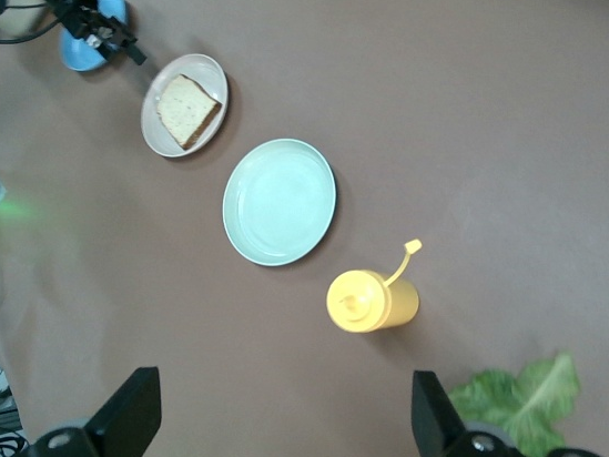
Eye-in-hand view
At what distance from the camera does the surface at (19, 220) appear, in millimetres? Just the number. 1001
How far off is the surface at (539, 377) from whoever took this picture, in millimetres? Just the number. 468
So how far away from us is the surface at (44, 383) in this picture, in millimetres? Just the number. 865
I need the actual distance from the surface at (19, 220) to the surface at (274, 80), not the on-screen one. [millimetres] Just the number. 702
